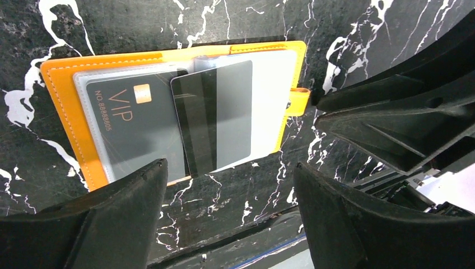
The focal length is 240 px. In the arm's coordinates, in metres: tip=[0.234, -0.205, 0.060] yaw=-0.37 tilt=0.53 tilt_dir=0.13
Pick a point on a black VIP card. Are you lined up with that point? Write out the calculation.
Black VIP card: at (131, 100)
Spot straight below the gripper: (208, 136)
Offset right in the picture: about -0.043 m
Offset up in the picture: about 0.037 m
Picture right, in the arm's axes = (cos(yaw), sin(yaw)) = (cos(-0.37), sin(-0.37)) = (0.932, -0.362)
Picture up, in the arm's axes = (-sin(yaw), cos(yaw)) = (0.362, 0.932)
Move = offset right * picture right + offset up * picture up = -0.043 * (0.932, -0.362) + 0.037 * (0.362, 0.932) = (-0.027, 0.050) m
New position = tip + move = (0.234, -0.205) + (-0.027, 0.050) = (0.207, -0.155) m
Length of the move = sqrt((-0.027)^2 + 0.050^2) = 0.057 m
Lined up (within 0.02 m)? 0.057 >= 0.02, so no
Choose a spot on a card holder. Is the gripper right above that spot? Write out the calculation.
Card holder: at (63, 71)
Spot straight below the gripper: (208, 136)
Offset right in the picture: about -0.070 m
Offset up in the picture: about 0.059 m
Picture right, in the arm's axes = (cos(yaw), sin(yaw)) = (cos(-0.37), sin(-0.37)) = (0.932, -0.362)
Picture up, in the arm's axes = (-sin(yaw), cos(yaw)) = (0.362, 0.932)
Move = offset right * picture right + offset up * picture up = -0.070 * (0.932, -0.362) + 0.059 * (0.362, 0.932) = (-0.044, 0.080) m
New position = tip + move = (0.234, -0.205) + (-0.044, 0.080) = (0.190, -0.125) m
Length of the move = sqrt((-0.044)^2 + 0.080^2) = 0.091 m
Lined up (within 0.02 m)? 0.091 >= 0.02, so no
